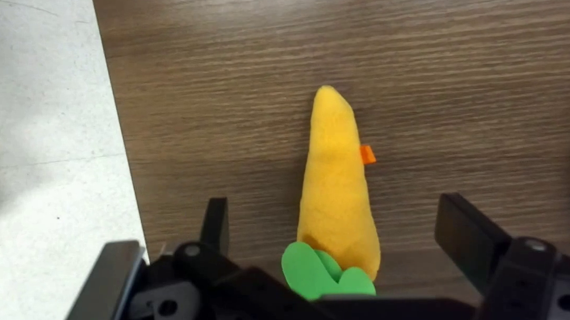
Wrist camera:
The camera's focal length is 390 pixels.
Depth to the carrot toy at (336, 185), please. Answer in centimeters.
19.0 cm
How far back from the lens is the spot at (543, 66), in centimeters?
21.3 cm
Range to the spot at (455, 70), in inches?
8.5 in
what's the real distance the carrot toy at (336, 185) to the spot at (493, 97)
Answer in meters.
0.106 m
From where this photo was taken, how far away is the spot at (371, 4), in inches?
8.3 in
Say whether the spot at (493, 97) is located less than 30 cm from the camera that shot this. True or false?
true
